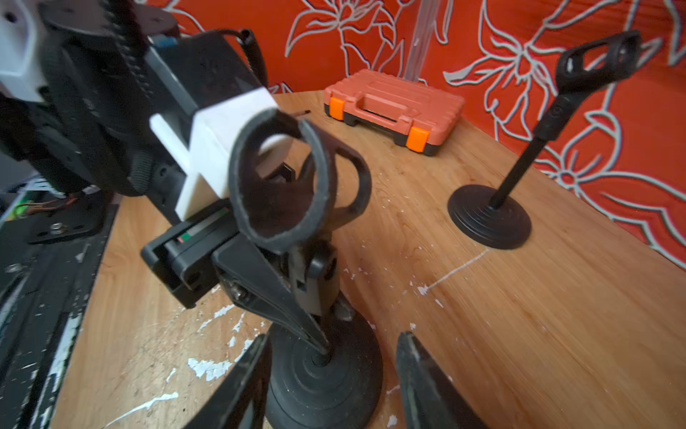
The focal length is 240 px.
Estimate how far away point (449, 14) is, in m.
0.629
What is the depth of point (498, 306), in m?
0.274
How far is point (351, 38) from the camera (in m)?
0.658
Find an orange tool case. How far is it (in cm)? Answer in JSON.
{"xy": [415, 111], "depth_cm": 47.5}
